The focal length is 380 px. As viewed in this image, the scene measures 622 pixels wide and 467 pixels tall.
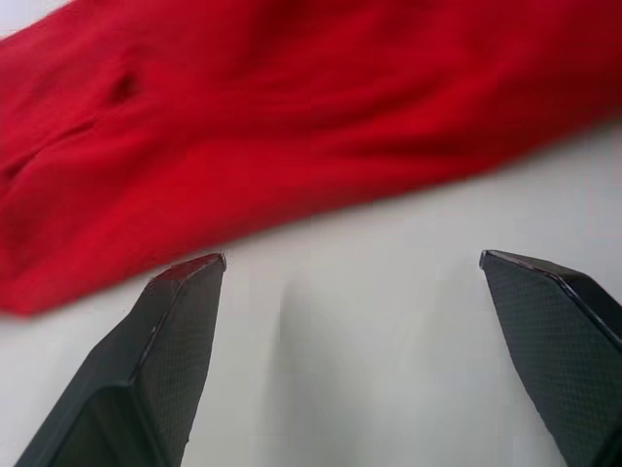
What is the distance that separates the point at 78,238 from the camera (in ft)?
0.504

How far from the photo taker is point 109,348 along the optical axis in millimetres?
59

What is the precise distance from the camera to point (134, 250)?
0.469 feet

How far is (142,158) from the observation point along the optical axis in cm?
15.1

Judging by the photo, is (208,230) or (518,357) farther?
(208,230)

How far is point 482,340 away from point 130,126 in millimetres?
148

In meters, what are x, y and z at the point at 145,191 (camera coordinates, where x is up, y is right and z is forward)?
(0.016, -0.065, 0.150)

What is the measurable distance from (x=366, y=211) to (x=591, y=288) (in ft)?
0.218

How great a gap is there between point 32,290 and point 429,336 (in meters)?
0.153

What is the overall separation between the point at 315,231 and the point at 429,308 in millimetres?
44

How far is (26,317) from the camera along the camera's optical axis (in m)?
0.155

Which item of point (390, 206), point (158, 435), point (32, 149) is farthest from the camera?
point (32, 149)

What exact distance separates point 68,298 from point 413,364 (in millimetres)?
134

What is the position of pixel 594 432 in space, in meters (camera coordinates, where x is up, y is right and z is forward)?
(-0.032, 0.046, 0.061)

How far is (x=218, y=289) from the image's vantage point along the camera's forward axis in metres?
0.094

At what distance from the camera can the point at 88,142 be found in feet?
0.517

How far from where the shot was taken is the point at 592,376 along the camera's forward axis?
0.061 metres

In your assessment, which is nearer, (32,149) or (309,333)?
(309,333)

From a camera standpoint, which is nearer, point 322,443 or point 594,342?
point 594,342

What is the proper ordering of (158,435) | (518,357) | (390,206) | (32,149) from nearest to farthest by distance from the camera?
1. (158,435)
2. (518,357)
3. (390,206)
4. (32,149)

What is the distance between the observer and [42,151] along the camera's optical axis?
0.164 meters

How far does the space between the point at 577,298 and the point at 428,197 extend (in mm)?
58

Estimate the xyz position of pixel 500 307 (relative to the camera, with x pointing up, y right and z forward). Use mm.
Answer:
(-18, 46, 93)
